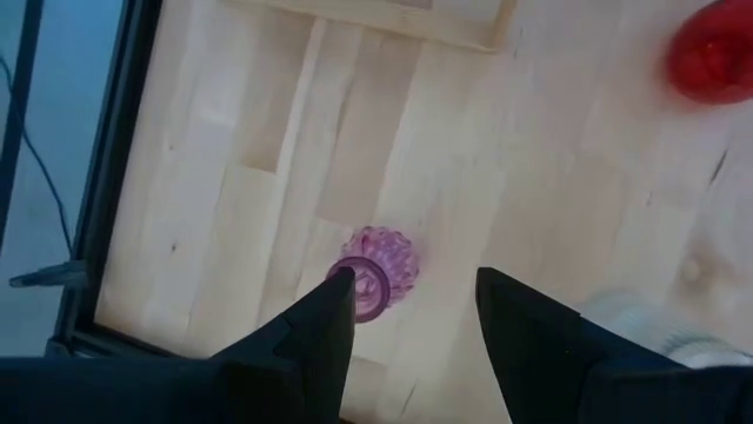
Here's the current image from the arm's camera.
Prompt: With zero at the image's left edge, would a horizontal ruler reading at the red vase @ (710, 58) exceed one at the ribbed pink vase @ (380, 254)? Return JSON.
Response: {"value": "yes"}

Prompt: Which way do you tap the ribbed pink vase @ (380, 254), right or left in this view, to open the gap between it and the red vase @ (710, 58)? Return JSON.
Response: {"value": "left"}

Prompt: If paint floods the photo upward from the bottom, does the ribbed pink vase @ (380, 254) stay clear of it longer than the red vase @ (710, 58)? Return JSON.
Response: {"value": "no"}

